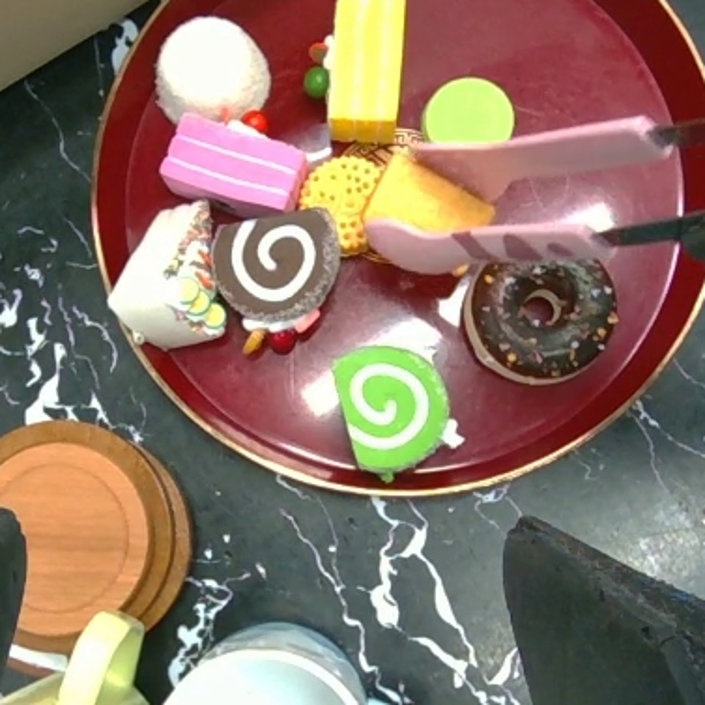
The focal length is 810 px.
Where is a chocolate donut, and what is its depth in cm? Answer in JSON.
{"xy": [533, 350], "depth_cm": 36.7}
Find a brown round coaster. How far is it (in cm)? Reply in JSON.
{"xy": [58, 472], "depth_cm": 37.8}
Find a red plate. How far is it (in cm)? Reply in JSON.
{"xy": [576, 40], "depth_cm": 40.5}
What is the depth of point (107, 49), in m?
0.433
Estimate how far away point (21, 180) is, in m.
0.433
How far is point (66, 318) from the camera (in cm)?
42.5
